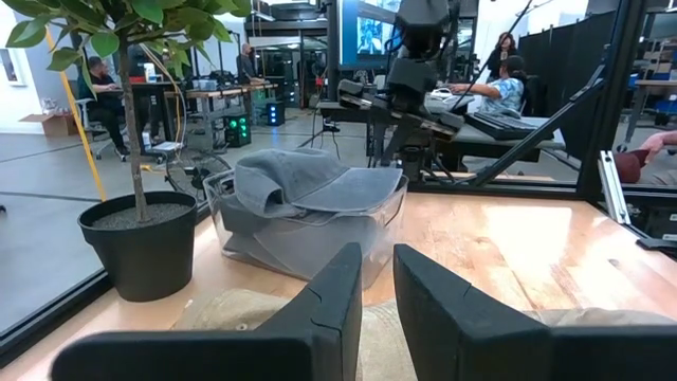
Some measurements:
Hey, is the hat at pixel (307, 180) off to the left of your fingertips? Yes or no? -> Yes.
In the photo, does the box at pixel (317, 241) sit to the right or to the left of the fingertips? -> Left.
In image coordinates, must the hat at pixel (307, 180) move up or down to reach the box at pixel (317, 241)? -> Down.
